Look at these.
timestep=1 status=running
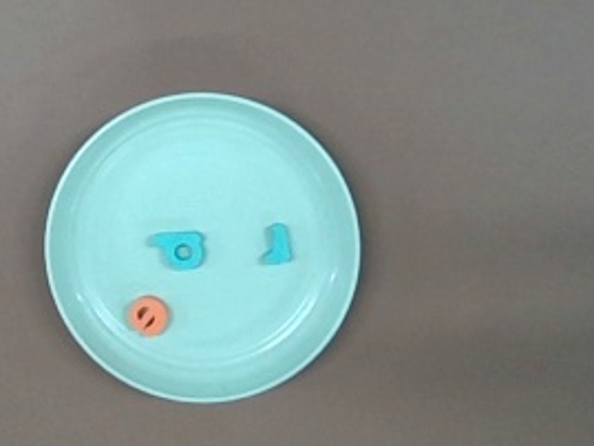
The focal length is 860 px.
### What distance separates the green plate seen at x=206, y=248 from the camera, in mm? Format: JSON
{"value_mm": 558}

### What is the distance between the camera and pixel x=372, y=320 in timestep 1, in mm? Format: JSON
{"value_mm": 579}

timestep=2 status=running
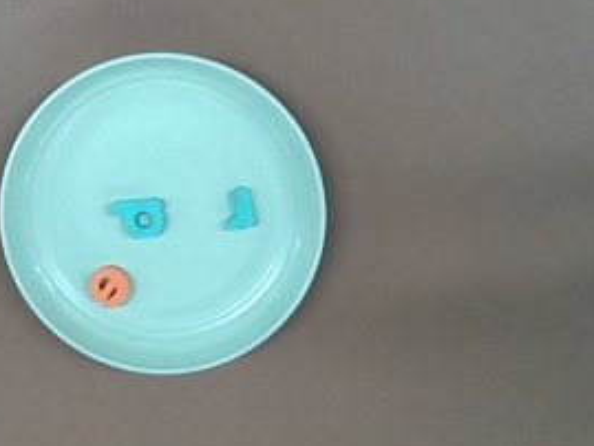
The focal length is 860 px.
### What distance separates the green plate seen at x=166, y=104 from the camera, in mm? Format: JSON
{"value_mm": 518}

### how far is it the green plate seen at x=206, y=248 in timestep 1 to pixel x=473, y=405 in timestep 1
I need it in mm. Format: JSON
{"value_mm": 206}

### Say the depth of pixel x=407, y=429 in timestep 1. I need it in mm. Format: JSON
{"value_mm": 593}

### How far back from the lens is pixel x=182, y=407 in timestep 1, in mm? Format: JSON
{"value_mm": 579}

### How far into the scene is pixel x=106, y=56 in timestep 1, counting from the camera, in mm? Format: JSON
{"value_mm": 538}

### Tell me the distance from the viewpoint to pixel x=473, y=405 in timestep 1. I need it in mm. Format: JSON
{"value_mm": 594}

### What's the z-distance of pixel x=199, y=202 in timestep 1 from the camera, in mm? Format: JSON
{"value_mm": 553}

